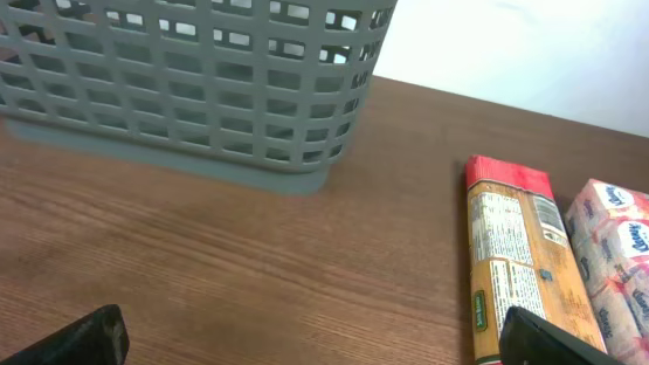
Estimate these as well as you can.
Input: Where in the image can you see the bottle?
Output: Bottle not visible.
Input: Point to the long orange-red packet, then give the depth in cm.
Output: (517, 270), 28.4 centimeters
